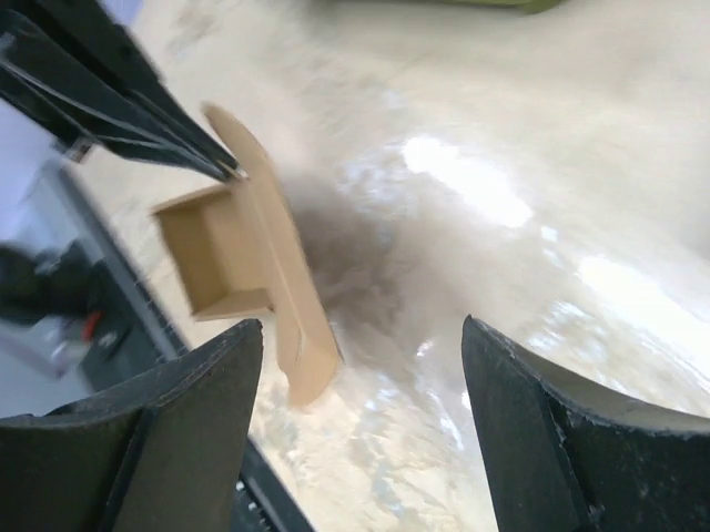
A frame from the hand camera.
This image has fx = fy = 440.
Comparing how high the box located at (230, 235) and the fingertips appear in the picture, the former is higher.
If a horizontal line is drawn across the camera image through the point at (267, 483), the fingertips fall above it.
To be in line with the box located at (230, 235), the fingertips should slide 13.1 cm left.
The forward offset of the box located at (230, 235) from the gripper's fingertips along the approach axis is 22.2 cm.
